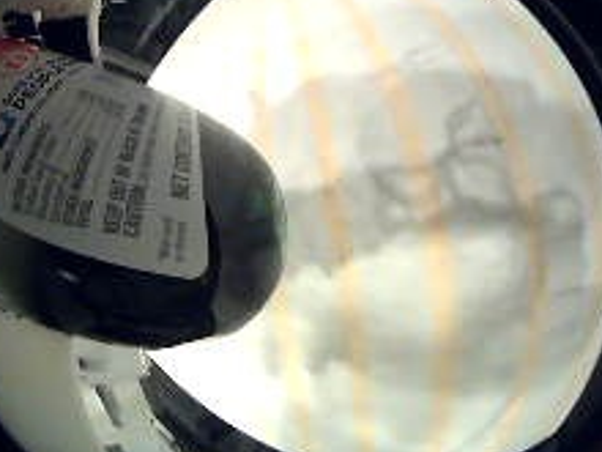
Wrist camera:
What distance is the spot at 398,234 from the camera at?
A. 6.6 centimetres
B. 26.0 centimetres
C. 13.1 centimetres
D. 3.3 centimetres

C. 13.1 centimetres

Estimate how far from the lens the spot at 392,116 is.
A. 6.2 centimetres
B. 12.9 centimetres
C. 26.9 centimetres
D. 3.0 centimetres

B. 12.9 centimetres

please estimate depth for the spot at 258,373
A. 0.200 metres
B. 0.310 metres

A. 0.200 metres

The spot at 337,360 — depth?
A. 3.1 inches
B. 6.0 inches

B. 6.0 inches

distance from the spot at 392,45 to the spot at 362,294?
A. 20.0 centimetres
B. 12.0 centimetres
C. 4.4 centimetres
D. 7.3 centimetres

A. 20.0 centimetres

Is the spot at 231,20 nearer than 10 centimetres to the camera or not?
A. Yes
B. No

B. No

